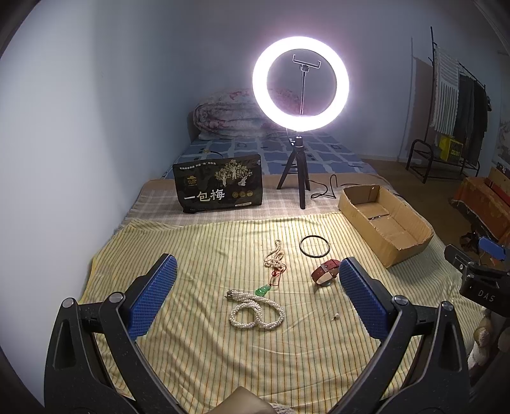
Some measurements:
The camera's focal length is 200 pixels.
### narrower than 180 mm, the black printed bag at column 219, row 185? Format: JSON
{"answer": true}

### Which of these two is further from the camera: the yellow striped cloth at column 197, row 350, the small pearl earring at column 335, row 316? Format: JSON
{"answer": "small pearl earring"}

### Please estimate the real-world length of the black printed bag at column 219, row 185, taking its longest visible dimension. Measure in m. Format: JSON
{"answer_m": 0.238}

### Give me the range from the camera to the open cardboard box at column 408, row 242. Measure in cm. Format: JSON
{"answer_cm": 39.4}

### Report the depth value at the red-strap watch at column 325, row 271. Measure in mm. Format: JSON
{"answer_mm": 310}

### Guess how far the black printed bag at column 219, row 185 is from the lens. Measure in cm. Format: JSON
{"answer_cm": 52.2}

